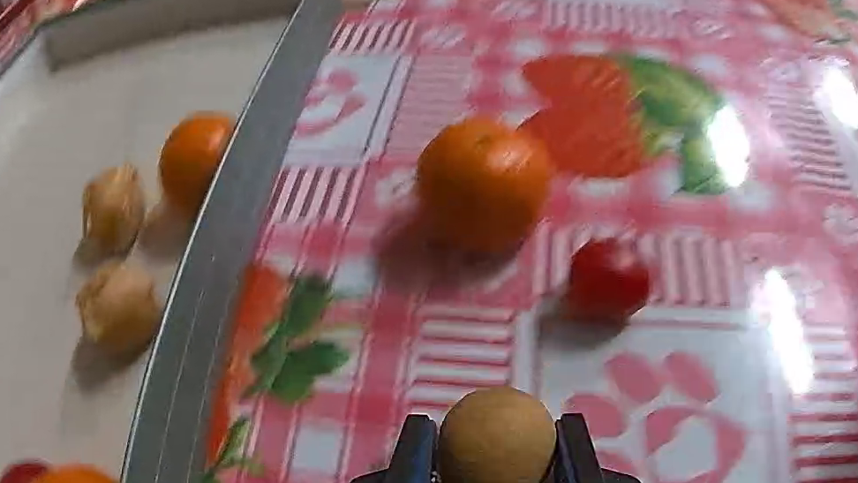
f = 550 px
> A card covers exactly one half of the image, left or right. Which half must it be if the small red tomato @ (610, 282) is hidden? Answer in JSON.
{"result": "right"}
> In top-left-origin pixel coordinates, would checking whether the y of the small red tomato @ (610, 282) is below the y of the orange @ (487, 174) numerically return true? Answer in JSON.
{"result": "no"}
